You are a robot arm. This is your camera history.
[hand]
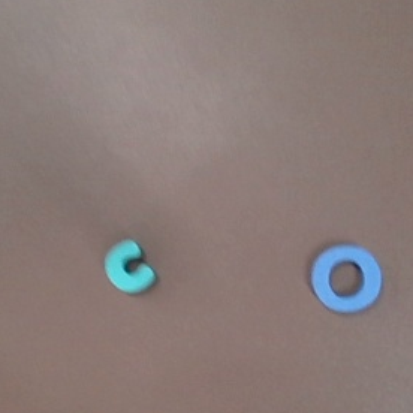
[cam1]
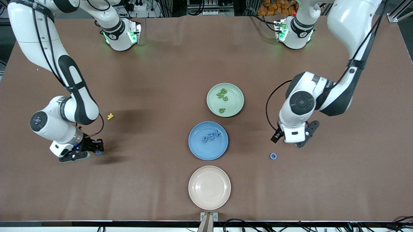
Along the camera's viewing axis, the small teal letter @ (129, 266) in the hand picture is 30.3 cm out.
